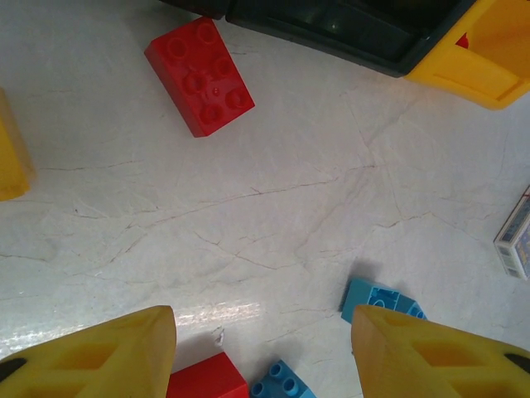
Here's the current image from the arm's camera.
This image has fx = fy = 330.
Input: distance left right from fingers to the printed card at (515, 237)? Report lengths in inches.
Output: 10 to the right
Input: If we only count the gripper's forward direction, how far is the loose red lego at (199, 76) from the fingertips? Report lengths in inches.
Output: 4
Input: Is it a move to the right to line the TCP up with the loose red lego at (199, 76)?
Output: no
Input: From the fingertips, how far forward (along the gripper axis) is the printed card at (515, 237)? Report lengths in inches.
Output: 8
